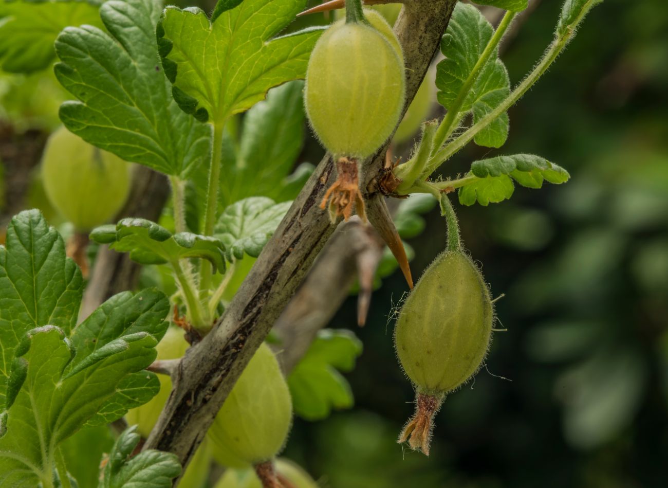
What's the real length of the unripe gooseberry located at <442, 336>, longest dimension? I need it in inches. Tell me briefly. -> 1.0 inches.
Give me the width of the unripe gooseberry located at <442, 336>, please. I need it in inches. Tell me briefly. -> Close to 0.5 inches.
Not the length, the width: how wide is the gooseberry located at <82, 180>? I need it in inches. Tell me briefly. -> Maybe 0.6 inches.
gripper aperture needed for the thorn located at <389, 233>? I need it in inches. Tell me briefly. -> roughly 0.1 inches
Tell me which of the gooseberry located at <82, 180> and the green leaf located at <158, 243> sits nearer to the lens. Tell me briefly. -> The green leaf, it seems.
